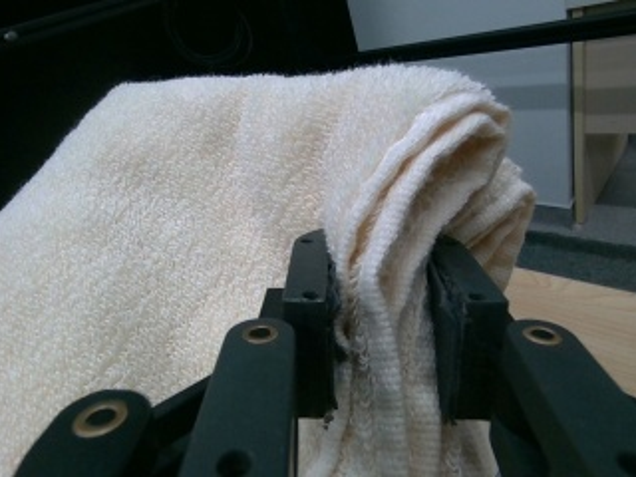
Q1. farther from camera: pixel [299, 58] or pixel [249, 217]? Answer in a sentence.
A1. Of pixel [299, 58] and pixel [249, 217], the more distant from the viewpoint is pixel [299, 58].

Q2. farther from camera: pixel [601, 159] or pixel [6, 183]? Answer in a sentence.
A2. Of pixel [601, 159] and pixel [6, 183], the more distant from the viewpoint is pixel [601, 159].

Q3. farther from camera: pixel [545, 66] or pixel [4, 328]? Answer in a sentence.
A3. Of pixel [545, 66] and pixel [4, 328], the more distant from the viewpoint is pixel [545, 66].

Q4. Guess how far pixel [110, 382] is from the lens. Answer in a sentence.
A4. The distance from the camera to pixel [110, 382] is 9.6 cm.

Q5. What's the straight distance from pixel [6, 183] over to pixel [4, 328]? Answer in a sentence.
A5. The distance from pixel [6, 183] to pixel [4, 328] is 111.4 cm.

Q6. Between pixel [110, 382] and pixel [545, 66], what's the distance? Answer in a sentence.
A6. The real-world distance between pixel [110, 382] and pixel [545, 66] is approximately 135.9 cm.

